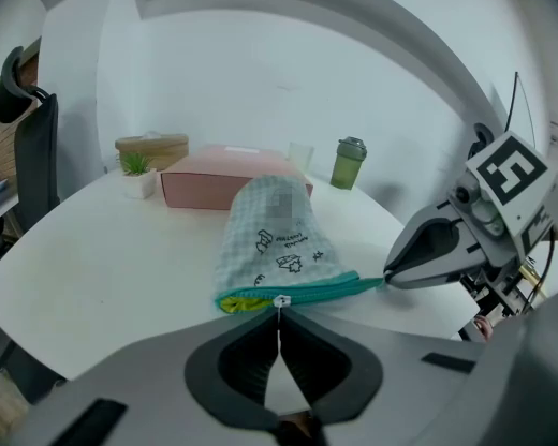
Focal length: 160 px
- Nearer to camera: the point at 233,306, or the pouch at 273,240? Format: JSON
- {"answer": "point at 233,306"}
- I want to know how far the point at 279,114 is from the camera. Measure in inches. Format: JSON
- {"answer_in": 22}
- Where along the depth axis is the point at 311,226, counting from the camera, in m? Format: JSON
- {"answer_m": 0.21}
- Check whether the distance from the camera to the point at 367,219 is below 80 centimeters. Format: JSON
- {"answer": true}
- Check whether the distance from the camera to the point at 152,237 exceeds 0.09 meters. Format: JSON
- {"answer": true}
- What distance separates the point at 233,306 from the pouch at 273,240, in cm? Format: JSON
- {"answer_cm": 7}
